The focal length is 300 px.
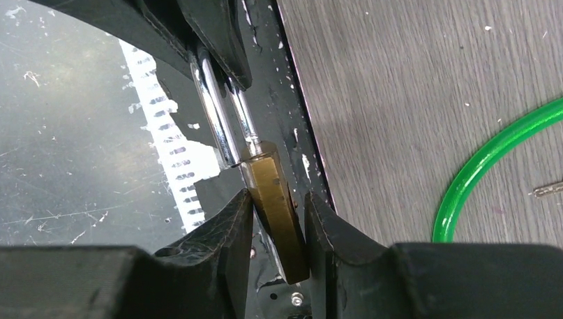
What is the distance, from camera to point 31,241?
302 mm

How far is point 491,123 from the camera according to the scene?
20.1 cm

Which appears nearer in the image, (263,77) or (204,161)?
(263,77)

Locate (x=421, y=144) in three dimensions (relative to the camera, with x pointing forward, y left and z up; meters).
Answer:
(0.213, -0.100, 0.010)

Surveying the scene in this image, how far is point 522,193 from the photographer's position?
205 mm

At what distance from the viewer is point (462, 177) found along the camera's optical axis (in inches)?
8.08

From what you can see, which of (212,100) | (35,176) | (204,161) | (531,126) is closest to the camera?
(212,100)

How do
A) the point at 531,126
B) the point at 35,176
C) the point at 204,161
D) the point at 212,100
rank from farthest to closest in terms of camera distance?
the point at 35,176, the point at 204,161, the point at 531,126, the point at 212,100

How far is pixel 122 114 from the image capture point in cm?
25.5

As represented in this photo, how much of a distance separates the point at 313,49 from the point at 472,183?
0.472ft

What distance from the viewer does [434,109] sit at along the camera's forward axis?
20.7 centimetres

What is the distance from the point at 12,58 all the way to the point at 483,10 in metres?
0.374

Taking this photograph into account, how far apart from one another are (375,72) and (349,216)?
0.109 m

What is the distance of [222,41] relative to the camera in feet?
0.361

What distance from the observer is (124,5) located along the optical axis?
0.084 m

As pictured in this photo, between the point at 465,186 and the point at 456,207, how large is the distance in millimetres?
16

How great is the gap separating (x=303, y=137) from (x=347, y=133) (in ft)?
0.106

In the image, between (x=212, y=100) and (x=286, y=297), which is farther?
(x=286, y=297)

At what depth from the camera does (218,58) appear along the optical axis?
0.383 feet

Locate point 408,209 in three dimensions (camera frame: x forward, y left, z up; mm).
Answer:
(223, -95, -37)

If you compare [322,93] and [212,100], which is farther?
[322,93]

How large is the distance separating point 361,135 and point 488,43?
0.100 meters

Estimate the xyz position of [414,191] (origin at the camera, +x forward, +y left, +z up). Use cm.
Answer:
(22.0, -9.8, -2.4)
